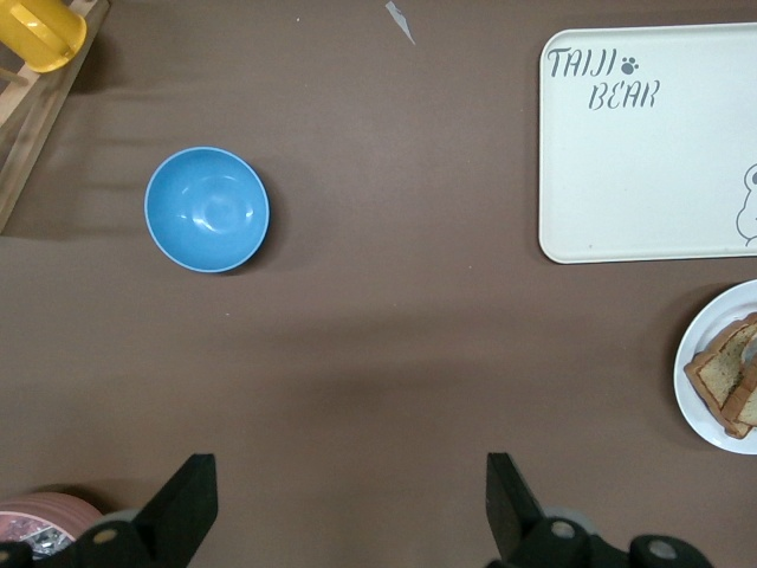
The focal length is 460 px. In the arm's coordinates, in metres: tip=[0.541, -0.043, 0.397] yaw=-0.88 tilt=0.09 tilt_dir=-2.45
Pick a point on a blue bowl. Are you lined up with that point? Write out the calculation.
Blue bowl: pixel (206, 200)
Going straight down, the gripper lands at: (373, 282)
Gap right in the picture ≈ -0.191 m
Gap up in the picture ≈ 0.100 m
Picture right, in the arm's axes = (cos(yaw), sin(yaw)) = (cos(-0.88), sin(-0.88)) = (0.637, -0.771)
Picture up, in the arm's axes = (-sin(yaw), cos(yaw)) = (0.771, 0.637)
Move = gap right · picture right + gap up · picture up = -0.191 · (0.637, -0.771) + 0.100 · (0.771, 0.637) = (-0.045, 0.211) m
Goal = tip + move = (0.541, -0.043) + (-0.045, 0.211) = (0.496, 0.168) m
Length of the move = √((-0.045)² + 0.211²) = 0.216 m
Lined up (within 0.02 m)? 0.216 ≥ 0.02, so no
